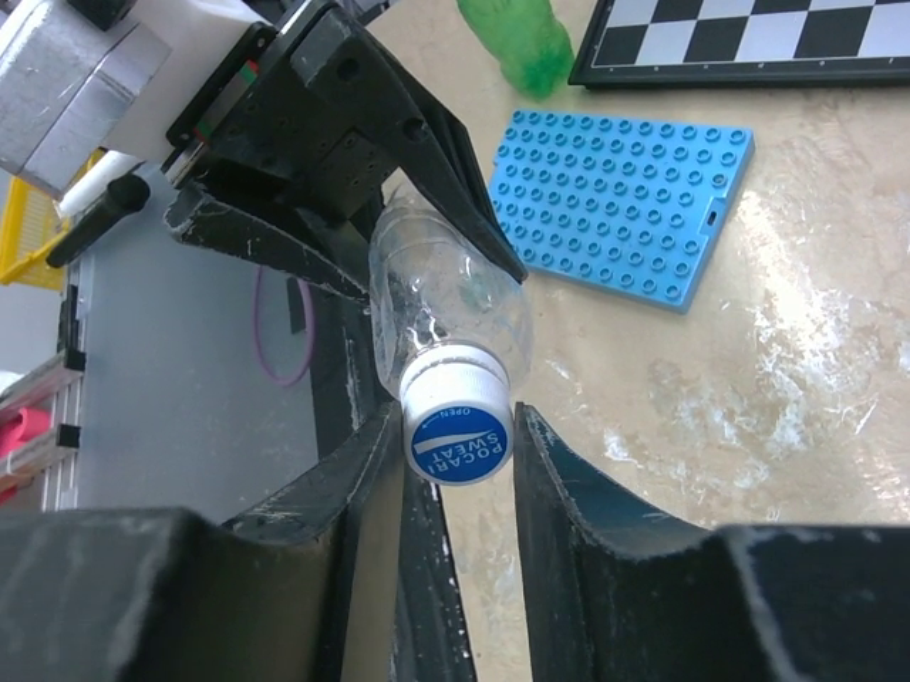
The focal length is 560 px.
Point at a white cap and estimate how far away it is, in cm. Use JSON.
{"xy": [457, 401], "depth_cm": 13.6}
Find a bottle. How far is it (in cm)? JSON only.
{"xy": [452, 334], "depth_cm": 16.2}
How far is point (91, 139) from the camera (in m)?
0.130
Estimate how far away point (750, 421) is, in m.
0.333
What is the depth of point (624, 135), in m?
0.405
